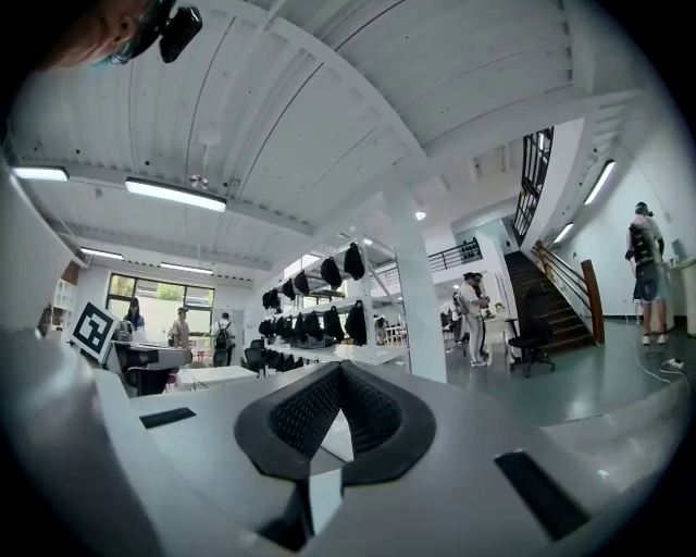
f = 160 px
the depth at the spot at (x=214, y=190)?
about 5.2 ft
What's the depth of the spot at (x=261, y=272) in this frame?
about 13.8 ft
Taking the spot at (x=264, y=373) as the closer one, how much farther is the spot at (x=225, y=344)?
about 2.2 ft
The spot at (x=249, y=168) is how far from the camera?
about 4.6 ft
